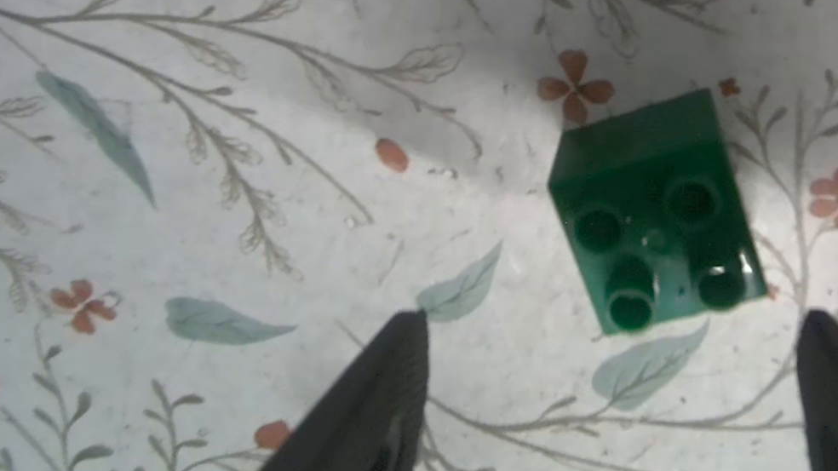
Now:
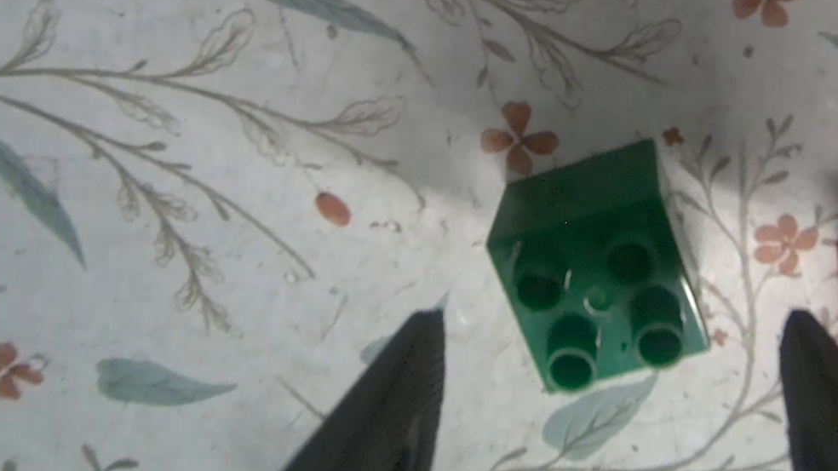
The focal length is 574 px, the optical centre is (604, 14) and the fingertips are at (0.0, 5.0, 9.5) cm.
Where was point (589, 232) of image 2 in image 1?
[646, 178]
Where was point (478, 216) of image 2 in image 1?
[533, 164]
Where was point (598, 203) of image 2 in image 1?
[654, 151]
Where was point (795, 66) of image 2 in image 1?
out of view
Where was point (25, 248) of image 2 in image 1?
[100, 188]
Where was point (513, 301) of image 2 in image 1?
[572, 243]
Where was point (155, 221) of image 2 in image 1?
[221, 165]
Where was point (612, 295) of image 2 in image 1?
[671, 239]
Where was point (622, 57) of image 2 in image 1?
[680, 5]
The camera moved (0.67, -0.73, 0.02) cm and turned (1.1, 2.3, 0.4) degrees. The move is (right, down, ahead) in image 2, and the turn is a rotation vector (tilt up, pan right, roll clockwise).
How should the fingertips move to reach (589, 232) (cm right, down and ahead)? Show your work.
Same point in image 1: (646, 178)
Lens distortion: small
Without the rotation = (646, 178) rotated by (-1.1, -2.3, -0.4) degrees = (624, 189)
Parallax in y = 189 - 232 = -43 px
Pixels from centre = 189 - 14 = 175 px
Depth = (focal length * move down - pixels from centre * move ahead) / parallax = (574 * (-0.73) - 175 * 0.02) / (-43) = (-419.02 - 3.5) / (-43) = -422.52 / (-43) = 9.8 cm
Right of the camera ≈ -0.3 cm
Down from the camera ≈ 3.5 cm
From the fingertips = (right, down, depth) - fingertips = (-0.3, 3.5, 9.8) - (0.0, 5.0, 9.5) = (-0.3, -1.5, 0.3) cm
Between the fingers? maybe
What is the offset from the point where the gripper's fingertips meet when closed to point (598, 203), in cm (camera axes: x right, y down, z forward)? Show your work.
Same point in image 1: (654, 151)
Lens distortion: small
Without the rotation = (654, 151) rotated by (-1.1, -2.3, -0.4) degrees = (632, 162)
Parallax in y = 162 - 203 = -41 px
Pixels from centre = 162 - 14 = 148 px
Depth = (focal length * move down - pixels from centre * move ahead) / parallax = (574 * (-0.73) - 148 * 0.02) / (-41) = (-419.02 - 2.96) / (-41) = -421.98 / (-41) = 10.3 cm
Right of the camera ≈ -0.1 cm
Down from the camera ≈ 3.2 cm
From the fingertips = (right, down, depth) - fingertips = (-0.1, 3.2, 10.3) - (0.0, 5.0, 9.5) = (-0.1, -1.8, 0.8) cm
Between the fingers? no
